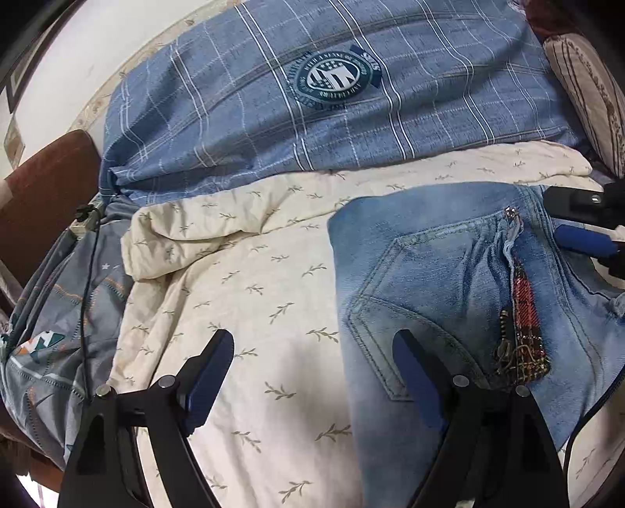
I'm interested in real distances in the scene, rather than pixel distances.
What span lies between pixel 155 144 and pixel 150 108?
0.268 feet

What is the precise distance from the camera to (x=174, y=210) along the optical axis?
0.33 metres

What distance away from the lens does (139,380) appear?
20.4cm

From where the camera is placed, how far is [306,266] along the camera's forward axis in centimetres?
25.4

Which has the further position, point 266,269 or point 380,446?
point 266,269

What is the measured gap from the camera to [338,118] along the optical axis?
1.012ft

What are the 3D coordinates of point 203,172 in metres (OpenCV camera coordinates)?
(-0.188, -0.169, 0.363)

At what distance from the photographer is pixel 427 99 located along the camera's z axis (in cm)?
27.8

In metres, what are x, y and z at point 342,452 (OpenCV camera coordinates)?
(0.020, 0.119, 0.122)

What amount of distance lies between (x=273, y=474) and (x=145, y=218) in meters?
0.34

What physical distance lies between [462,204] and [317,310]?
14.7 centimetres

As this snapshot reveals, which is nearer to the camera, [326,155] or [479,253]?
[479,253]

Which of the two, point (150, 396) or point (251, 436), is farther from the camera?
point (251, 436)

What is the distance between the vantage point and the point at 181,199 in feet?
1.16

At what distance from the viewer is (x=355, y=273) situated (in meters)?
0.16

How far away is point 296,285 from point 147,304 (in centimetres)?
21.6

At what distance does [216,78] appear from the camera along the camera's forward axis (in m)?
0.31
